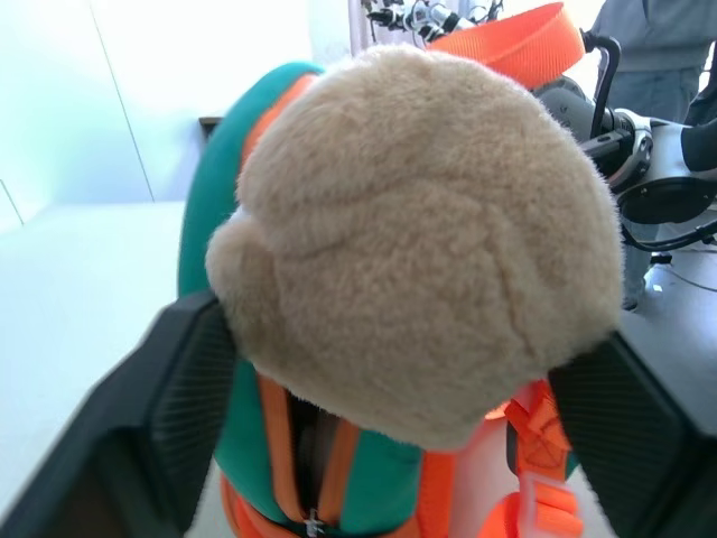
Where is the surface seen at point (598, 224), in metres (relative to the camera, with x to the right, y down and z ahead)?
(0.039, -0.007, 0.071)

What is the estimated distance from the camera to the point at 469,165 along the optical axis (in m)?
0.071

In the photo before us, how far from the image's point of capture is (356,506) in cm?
11.7

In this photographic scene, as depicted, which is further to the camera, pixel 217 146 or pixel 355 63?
pixel 217 146

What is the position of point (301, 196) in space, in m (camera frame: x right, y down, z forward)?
(-0.009, -0.012, 0.073)

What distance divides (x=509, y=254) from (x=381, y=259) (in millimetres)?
20

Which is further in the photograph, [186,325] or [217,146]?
[217,146]

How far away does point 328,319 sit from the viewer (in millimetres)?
74

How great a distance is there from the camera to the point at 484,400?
0.076 meters

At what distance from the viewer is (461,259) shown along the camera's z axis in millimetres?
68

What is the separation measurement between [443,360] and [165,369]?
4.3 cm

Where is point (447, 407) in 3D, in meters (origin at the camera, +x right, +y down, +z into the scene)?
(0.015, 0.024, 0.077)

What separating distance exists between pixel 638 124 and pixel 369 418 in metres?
0.308

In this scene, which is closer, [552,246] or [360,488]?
[552,246]

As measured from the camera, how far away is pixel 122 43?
0.820 metres

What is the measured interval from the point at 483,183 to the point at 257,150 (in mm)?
39

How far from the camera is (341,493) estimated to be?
115 millimetres

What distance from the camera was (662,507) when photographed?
0.208 feet

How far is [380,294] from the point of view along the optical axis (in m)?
0.071
